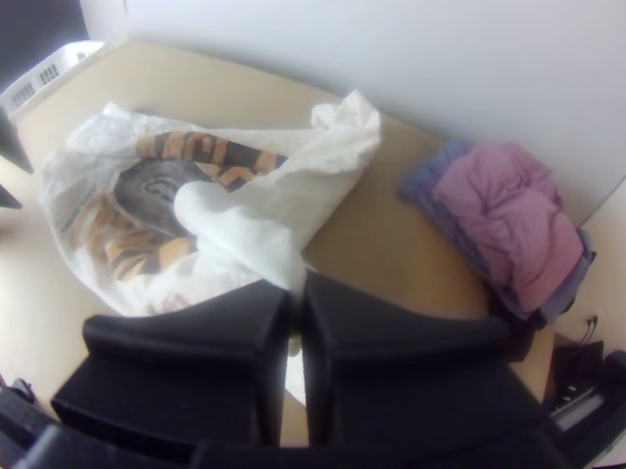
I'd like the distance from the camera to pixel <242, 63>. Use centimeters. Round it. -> About 81 cm
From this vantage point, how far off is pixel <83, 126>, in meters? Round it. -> About 0.40 m
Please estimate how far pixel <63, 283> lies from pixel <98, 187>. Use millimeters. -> About 147 mm
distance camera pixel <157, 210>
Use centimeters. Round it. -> About 34 cm
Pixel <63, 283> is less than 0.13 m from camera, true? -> No
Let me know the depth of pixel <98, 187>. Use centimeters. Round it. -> About 33 cm
